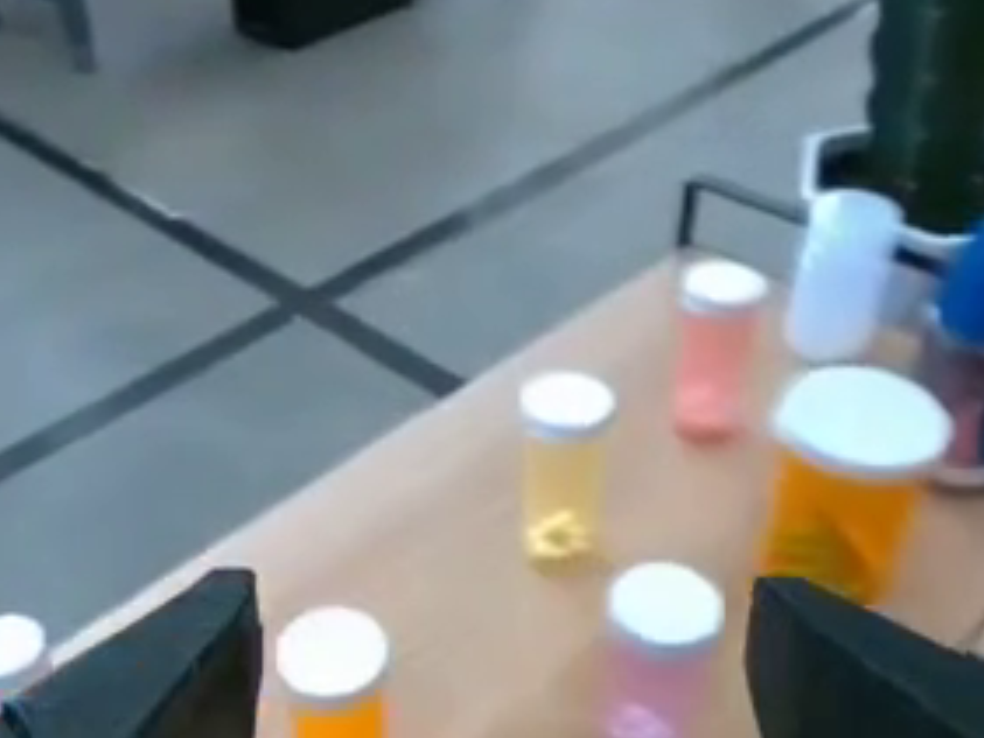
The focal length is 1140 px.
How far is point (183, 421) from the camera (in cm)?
203.6
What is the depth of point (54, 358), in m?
2.212
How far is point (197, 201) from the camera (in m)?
2.686
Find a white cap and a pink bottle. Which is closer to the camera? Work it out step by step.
White cap: pixel (863, 424), depth ~ 31.6 cm
Pink bottle: pixel (723, 288), depth ~ 38.3 cm
Compare the depths: 31.6 < 38.3
Closer to the camera: white cap
